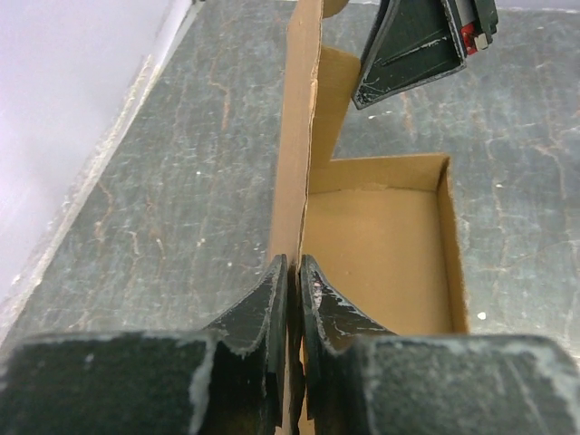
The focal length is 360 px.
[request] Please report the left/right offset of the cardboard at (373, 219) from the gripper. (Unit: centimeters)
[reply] right: 9.7
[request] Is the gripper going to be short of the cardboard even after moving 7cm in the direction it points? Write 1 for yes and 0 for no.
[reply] 1
